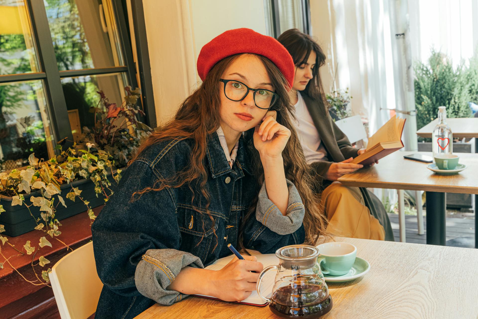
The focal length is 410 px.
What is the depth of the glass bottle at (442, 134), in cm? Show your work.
Opposite edges: (442, 106), (442, 154)
Actual size ≈ 26.1 cm
Size in pixels = 154 - 106 = 48 px
Depth = focal length * actual size / size in pixels = 410 * 26.1 / 48 = 222.9 cm
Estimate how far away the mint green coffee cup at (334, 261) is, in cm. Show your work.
Opposite edges: (317, 259), (355, 259)
Actual size ≈ 9.2 cm
Size in pixels = 355 - 317 = 38 px
Depth = focal length * actual size / size in pixels = 410 * 9.2 / 38 = 99.3 cm
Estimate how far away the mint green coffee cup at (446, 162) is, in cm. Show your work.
Opposite edges: (434, 158), (459, 158)
Actual size ≈ 12.5 cm
Size in pixels = 459 - 434 = 25 px
Depth = focal length * actual size / size in pixels = 410 * 12.5 / 25 = 205.0 cm
